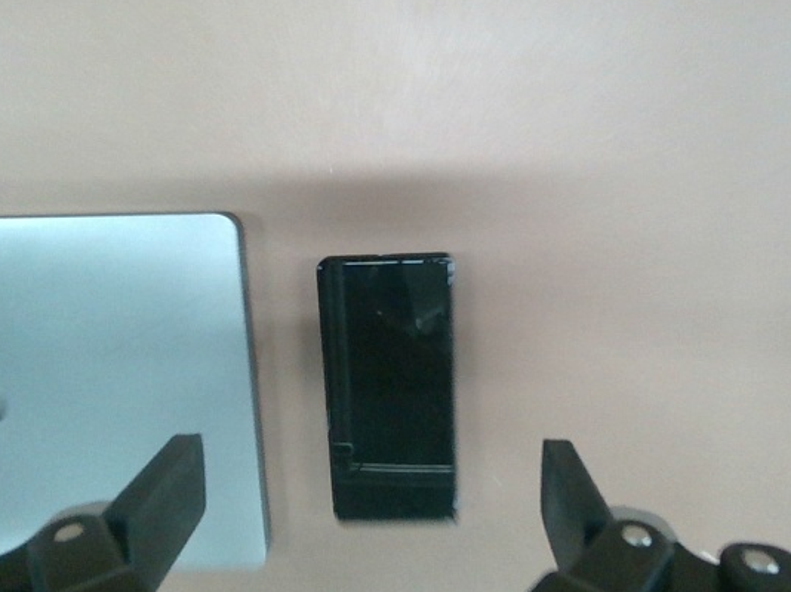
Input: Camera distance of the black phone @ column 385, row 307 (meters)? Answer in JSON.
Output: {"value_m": 0.295}
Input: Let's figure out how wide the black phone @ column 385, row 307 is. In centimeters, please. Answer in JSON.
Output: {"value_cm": 6.7}
